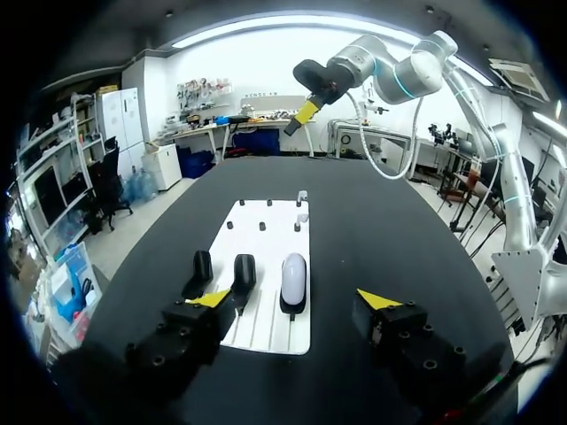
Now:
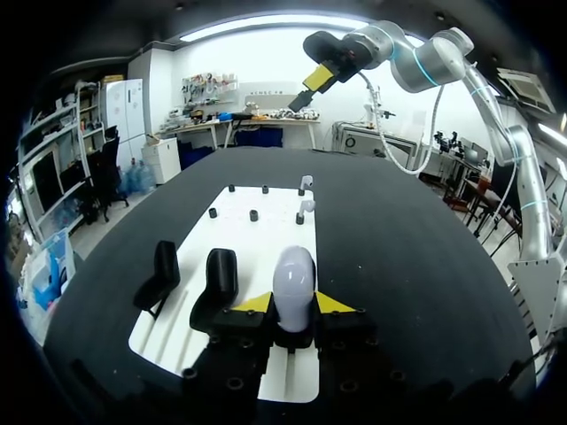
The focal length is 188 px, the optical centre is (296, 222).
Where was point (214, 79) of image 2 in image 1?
[209, 83]
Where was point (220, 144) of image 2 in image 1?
[218, 147]
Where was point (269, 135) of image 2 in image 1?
[266, 136]
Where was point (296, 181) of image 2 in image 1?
[294, 194]
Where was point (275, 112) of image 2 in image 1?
[271, 113]
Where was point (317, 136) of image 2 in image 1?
[313, 135]
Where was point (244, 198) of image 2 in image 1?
[253, 211]
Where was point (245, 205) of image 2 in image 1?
[255, 218]
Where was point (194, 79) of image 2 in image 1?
[189, 84]
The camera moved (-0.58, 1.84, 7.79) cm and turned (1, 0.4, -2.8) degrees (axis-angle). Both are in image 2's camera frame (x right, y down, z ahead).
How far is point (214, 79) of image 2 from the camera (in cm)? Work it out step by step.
Match in image 1: (209, 83)
Lens distortion: too large to triangulate
Depth by eye ≈ 225.3 cm
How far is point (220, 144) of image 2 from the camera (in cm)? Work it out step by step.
Match in image 1: (218, 147)
Lens distortion: too large to triangulate
Depth by eye ≈ 270.5 cm
